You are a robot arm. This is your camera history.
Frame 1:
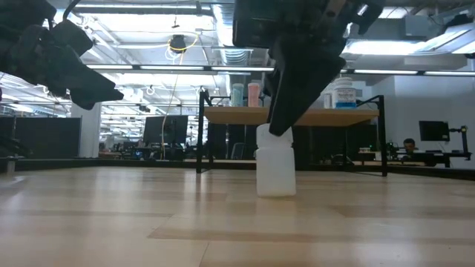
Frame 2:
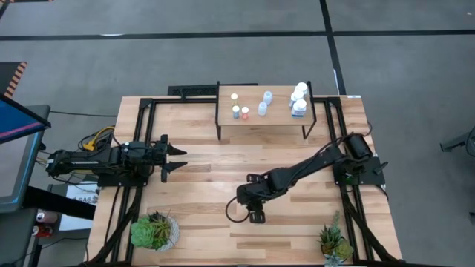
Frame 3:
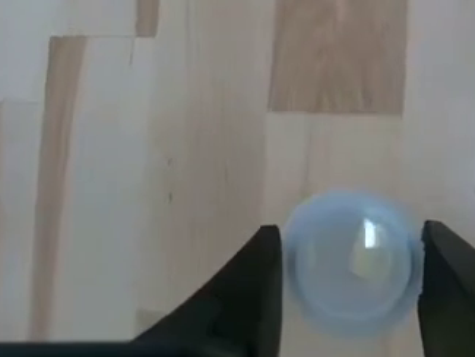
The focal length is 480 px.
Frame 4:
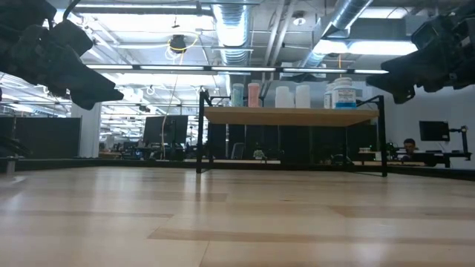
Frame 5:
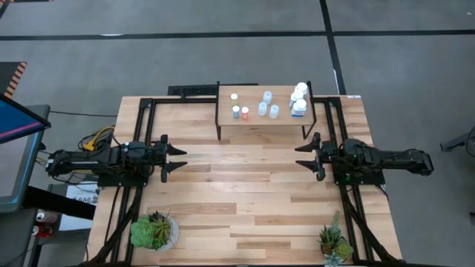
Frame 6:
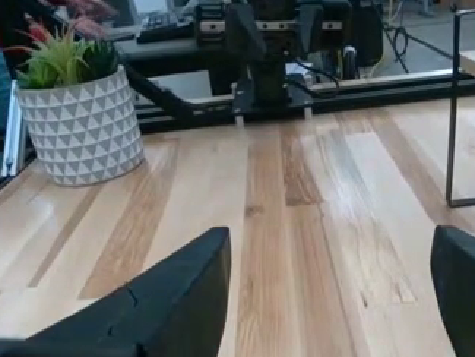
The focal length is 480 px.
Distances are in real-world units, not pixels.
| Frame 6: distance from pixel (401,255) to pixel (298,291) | 3.6 in |
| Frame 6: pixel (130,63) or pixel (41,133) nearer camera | pixel (41,133) |
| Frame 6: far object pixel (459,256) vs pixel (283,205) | pixel (283,205) |
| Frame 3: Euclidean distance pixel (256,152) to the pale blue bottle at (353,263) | 2.9 in |
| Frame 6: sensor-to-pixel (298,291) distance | 14.4 in |
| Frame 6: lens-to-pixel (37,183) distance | 25.5 in |
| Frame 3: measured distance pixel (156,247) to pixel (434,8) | 5.1 in |
